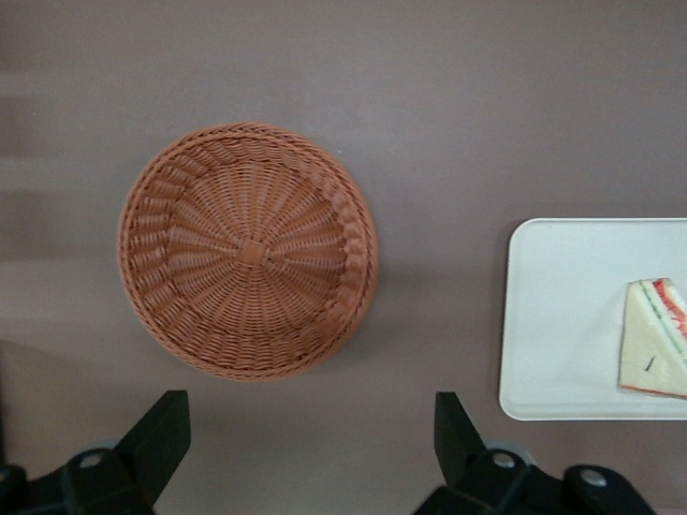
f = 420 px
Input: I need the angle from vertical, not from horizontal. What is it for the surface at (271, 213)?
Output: 85 degrees
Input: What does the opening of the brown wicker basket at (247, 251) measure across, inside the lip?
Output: 10.8 inches
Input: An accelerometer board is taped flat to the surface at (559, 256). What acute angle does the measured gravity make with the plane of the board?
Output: 90 degrees
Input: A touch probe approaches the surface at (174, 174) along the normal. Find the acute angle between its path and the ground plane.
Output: 28 degrees
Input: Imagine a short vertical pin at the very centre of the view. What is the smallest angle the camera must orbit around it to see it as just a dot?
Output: 9 degrees
